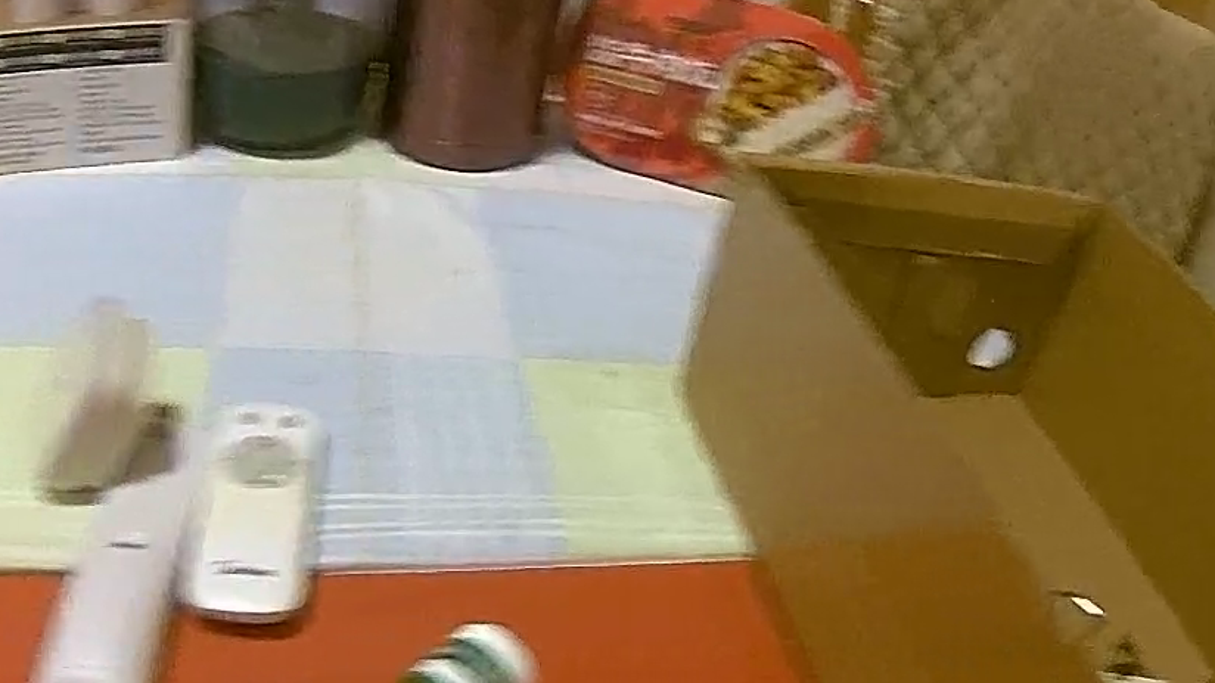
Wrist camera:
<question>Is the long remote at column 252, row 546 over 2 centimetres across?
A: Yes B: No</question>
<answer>A</answer>
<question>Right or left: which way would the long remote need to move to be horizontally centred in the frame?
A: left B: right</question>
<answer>B</answer>
